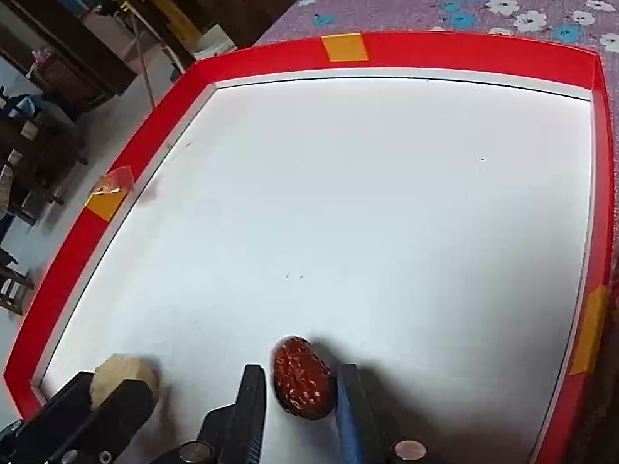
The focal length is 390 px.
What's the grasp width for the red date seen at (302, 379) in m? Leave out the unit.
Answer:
0.019
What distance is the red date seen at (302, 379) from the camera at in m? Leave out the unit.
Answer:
0.113
